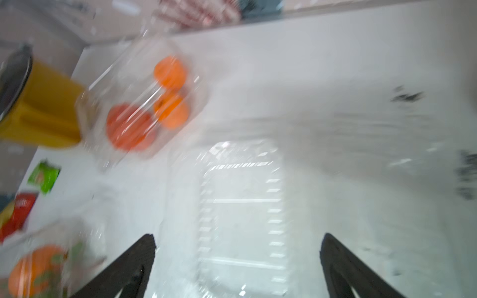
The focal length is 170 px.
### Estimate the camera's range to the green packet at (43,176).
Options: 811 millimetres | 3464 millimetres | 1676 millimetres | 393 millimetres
393 millimetres

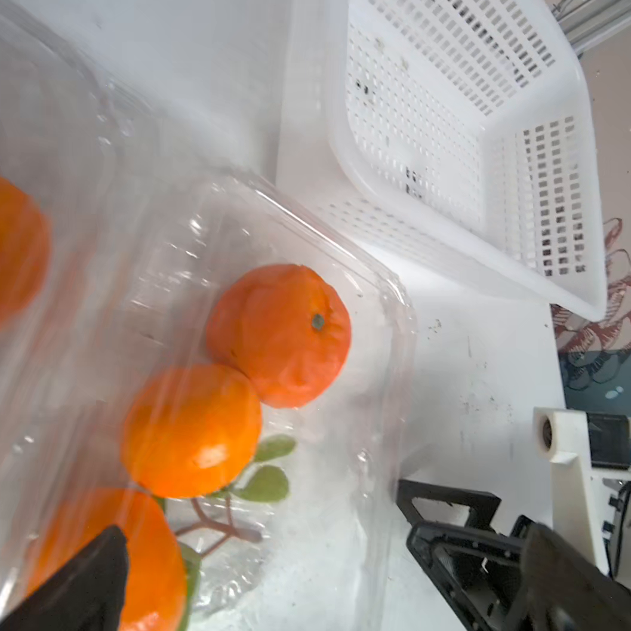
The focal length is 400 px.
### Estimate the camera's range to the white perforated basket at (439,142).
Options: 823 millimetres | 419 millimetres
419 millimetres

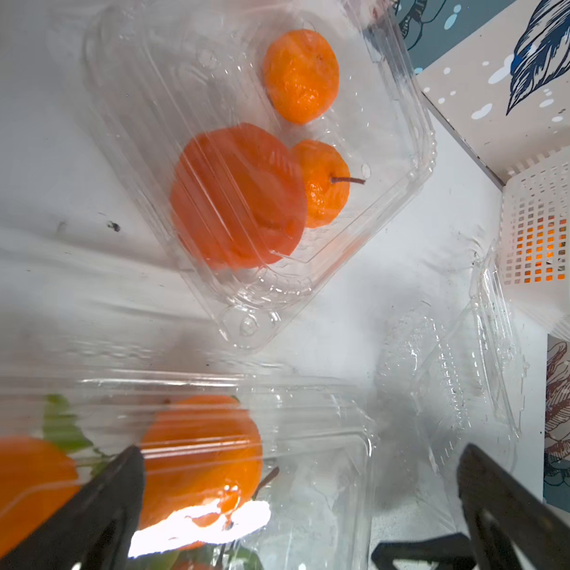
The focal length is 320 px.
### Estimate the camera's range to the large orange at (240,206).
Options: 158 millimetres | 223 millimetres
158 millimetres

